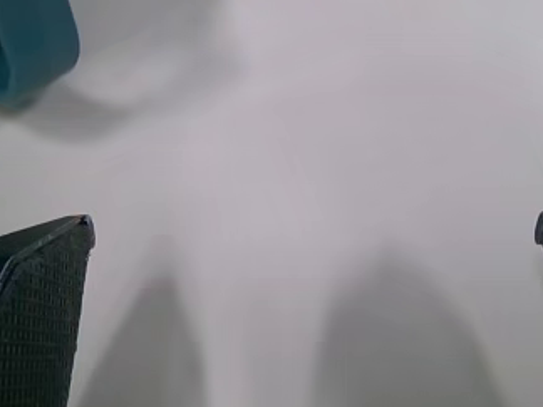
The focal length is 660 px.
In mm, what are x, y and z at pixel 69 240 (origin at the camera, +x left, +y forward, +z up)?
(28, 90, -5)

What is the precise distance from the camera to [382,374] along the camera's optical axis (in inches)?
4.44

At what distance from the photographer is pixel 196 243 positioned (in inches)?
5.22

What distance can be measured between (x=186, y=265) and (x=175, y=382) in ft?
0.085

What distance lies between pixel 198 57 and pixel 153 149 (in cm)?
4.2

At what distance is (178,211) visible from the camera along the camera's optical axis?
0.140 meters

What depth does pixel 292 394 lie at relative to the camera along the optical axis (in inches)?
4.30

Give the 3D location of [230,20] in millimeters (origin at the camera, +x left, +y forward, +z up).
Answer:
(13, 202, 56)

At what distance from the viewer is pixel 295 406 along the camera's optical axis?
10.8cm

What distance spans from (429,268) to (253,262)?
1.35 inches

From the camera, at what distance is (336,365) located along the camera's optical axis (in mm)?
114

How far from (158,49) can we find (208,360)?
10.5cm

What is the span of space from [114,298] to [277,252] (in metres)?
0.033

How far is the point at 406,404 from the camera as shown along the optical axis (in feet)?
0.357

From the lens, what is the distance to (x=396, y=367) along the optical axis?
0.114 m

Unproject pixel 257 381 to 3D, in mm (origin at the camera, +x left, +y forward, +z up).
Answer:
(2, 111, -30)

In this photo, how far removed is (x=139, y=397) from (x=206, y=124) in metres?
0.077

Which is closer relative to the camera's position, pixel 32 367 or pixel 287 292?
pixel 32 367

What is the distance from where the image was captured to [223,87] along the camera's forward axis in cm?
17.7

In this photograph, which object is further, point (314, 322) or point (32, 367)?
point (314, 322)
